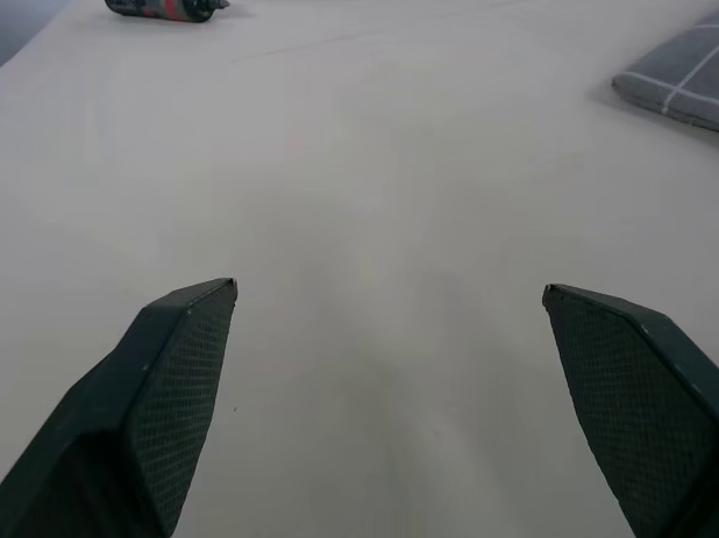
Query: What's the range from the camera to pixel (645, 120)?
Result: 228 mm.
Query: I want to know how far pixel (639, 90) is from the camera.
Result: 235 mm.
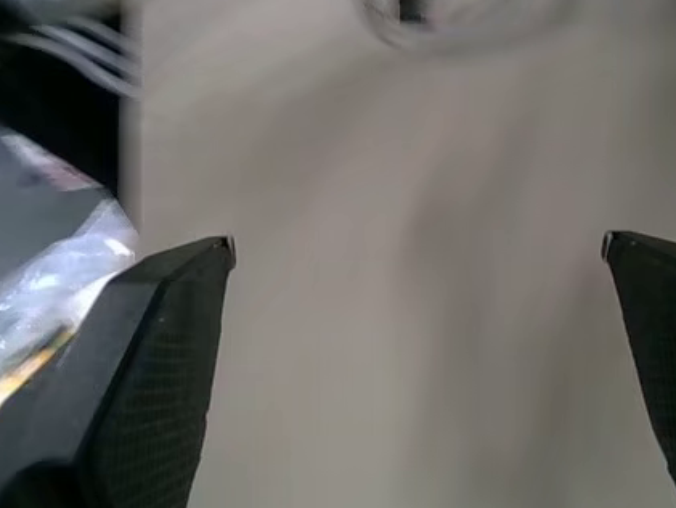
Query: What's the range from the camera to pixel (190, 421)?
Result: 80 mm.
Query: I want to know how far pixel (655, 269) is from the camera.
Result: 84 mm.
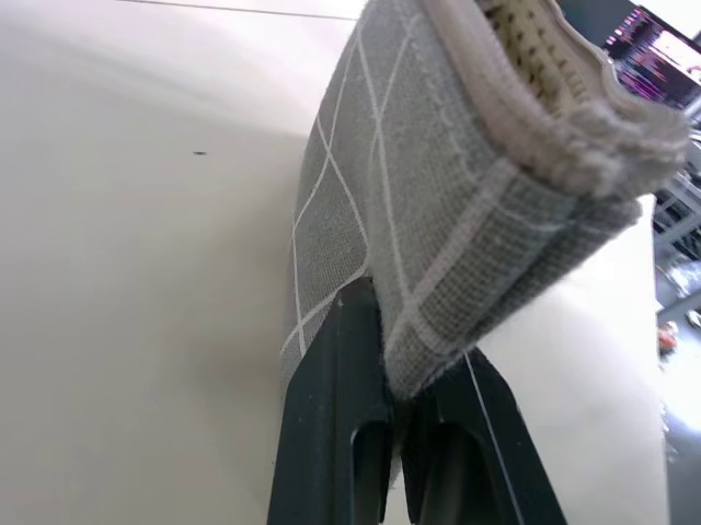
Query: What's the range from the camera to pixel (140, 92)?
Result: 205 mm.
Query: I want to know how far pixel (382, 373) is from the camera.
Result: 62 mm.
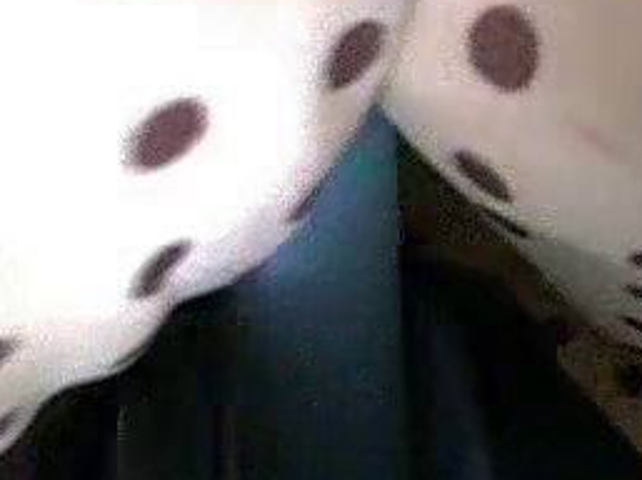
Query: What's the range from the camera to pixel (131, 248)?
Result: 63 mm.
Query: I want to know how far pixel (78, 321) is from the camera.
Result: 65 mm.
